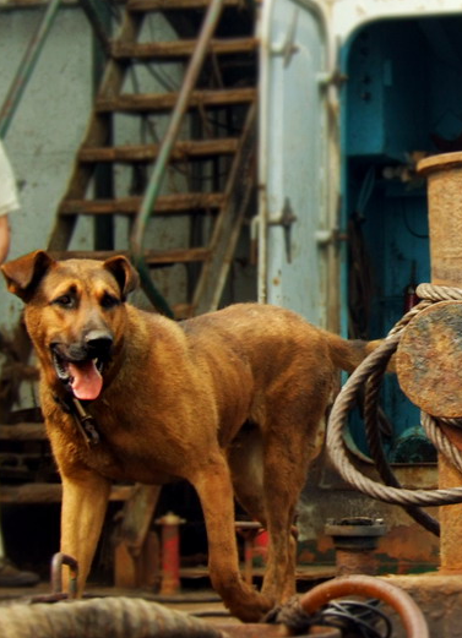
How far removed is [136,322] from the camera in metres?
5.89

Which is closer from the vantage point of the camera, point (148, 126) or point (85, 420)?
point (85, 420)

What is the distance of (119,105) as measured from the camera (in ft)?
35.2

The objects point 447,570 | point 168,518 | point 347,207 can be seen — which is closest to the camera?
point 447,570

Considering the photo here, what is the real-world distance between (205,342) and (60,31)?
663cm

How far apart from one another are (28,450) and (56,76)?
11.8 ft

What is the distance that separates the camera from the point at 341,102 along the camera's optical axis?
32.5ft

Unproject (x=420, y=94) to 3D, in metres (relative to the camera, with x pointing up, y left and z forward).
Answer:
(1.52, -1.28, 12.05)

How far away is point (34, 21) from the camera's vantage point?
41.0 feet

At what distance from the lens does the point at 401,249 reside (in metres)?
11.7

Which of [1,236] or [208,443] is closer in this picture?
[208,443]

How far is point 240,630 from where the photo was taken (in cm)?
476

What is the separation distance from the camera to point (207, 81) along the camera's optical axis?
11672 mm

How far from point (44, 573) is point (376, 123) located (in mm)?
3357

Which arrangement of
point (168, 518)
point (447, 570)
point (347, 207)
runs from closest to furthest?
point (447, 570)
point (168, 518)
point (347, 207)

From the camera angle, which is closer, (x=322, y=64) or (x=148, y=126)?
(x=322, y=64)

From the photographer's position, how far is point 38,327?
19.0 feet

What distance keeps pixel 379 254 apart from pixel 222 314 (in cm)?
518

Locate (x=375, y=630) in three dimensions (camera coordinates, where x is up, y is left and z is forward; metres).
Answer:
(-0.83, -0.38, 4.77)

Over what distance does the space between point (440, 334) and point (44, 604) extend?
4.71 ft

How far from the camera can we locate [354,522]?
224 inches

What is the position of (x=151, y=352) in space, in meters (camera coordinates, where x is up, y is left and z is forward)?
(-0.11, 0.26, 5.85)

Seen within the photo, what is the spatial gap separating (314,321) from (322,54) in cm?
147
